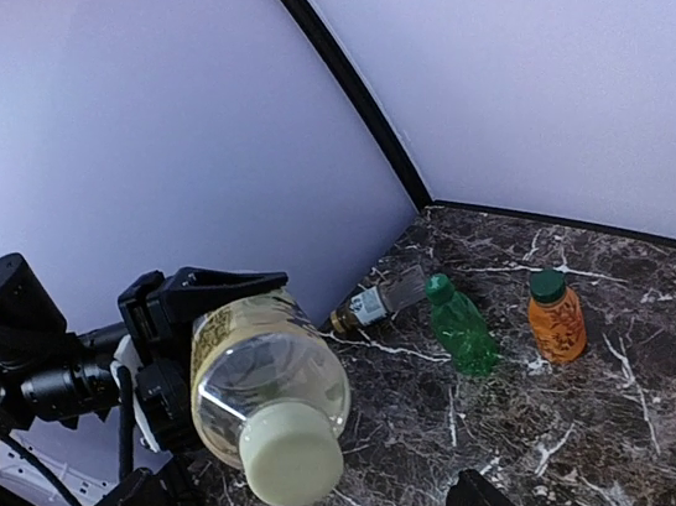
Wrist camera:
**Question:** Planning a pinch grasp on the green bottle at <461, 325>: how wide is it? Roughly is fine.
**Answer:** 6 cm

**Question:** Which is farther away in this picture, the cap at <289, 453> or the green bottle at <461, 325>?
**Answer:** The green bottle

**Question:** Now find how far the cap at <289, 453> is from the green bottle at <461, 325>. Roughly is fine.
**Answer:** 39 cm

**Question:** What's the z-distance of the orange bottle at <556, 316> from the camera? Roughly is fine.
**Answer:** 40 cm

